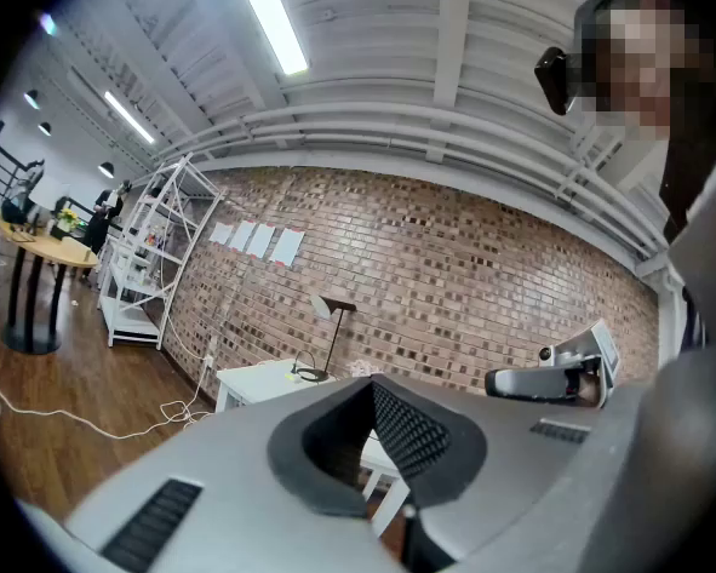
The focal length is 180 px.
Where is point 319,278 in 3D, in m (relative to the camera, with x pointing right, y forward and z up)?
(-0.267, 1.246, 0.059)

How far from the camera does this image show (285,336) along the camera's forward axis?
1.18m

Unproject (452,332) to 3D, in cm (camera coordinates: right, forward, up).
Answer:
(57.0, 101.0, -28.2)

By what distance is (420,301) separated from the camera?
1.09m

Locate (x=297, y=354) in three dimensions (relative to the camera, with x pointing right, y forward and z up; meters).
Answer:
(-0.398, 1.132, -0.445)

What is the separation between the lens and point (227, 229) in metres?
1.55

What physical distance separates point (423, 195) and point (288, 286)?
4.033ft

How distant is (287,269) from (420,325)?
100.3cm

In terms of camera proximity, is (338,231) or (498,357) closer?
(498,357)

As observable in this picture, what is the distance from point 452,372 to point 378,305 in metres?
0.61

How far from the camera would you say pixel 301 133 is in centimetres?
147.9

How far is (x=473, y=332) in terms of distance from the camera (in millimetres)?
986

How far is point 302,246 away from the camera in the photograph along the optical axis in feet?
4.39

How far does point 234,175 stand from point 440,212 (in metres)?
2.38

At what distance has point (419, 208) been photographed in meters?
1.26

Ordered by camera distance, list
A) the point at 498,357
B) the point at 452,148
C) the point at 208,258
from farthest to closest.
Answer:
the point at 208,258
the point at 452,148
the point at 498,357

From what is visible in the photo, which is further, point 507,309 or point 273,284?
point 273,284

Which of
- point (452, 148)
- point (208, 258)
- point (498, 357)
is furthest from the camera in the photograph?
point (208, 258)

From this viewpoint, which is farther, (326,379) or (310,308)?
(310,308)

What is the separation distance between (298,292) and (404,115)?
1.64 meters

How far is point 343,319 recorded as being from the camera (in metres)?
1.14

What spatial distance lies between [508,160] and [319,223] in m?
1.50

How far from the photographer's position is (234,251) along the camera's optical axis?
1.46m
